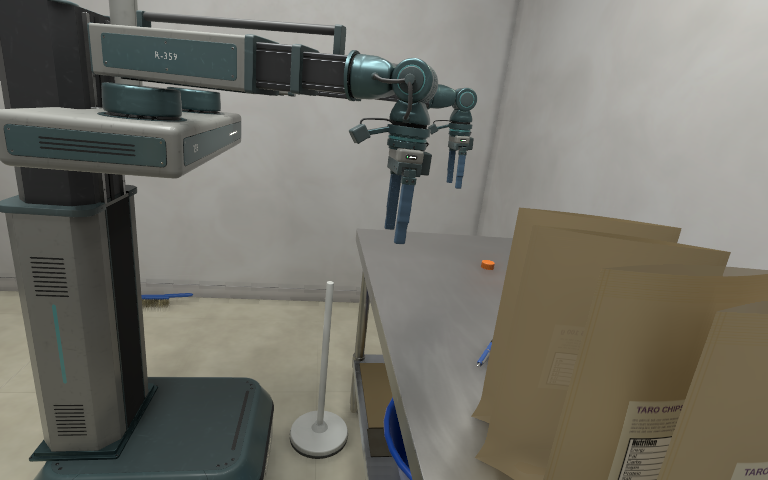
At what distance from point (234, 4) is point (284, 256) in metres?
1.314

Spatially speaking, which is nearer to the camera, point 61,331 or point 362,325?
point 61,331

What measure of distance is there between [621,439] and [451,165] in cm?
100.9

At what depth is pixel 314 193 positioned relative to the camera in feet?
7.781

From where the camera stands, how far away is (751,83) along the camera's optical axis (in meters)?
0.984

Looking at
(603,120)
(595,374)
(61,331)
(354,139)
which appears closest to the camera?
(595,374)

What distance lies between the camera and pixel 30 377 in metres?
1.684

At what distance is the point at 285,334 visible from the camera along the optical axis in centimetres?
218.5

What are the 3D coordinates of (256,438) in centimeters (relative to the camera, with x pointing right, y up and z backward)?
(-36.9, -57.4, -121.8)

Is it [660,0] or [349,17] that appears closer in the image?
[660,0]

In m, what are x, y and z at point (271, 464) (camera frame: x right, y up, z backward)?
(-0.378, -0.754, -1.414)

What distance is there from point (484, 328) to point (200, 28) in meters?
1.999

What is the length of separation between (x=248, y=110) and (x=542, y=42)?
1.475 meters

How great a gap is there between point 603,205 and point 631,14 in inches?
24.75

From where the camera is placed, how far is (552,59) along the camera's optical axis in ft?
6.058

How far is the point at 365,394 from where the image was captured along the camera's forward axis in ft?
4.629

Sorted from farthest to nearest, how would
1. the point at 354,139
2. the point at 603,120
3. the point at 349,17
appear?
the point at 349,17 → the point at 603,120 → the point at 354,139

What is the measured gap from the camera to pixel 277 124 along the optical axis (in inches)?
87.71

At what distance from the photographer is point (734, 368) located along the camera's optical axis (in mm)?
299

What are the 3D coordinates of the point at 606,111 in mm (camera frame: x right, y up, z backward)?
(781, 451, -1477)

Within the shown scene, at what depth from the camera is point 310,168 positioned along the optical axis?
232.4 centimetres

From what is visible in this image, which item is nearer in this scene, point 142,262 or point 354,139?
point 354,139

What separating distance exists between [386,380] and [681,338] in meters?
1.225
